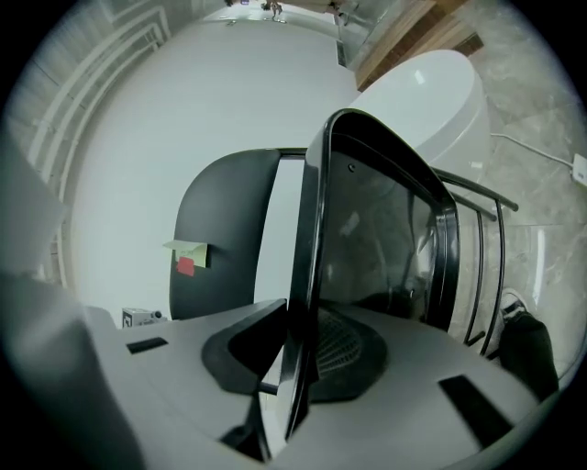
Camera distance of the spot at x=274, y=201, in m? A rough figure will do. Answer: approximately 0.72 meters
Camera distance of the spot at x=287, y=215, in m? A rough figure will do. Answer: approximately 0.73 meters
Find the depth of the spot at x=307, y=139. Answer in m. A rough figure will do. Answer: approximately 0.80 meters
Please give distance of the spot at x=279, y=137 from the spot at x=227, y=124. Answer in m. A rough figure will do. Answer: approximately 0.36 meters
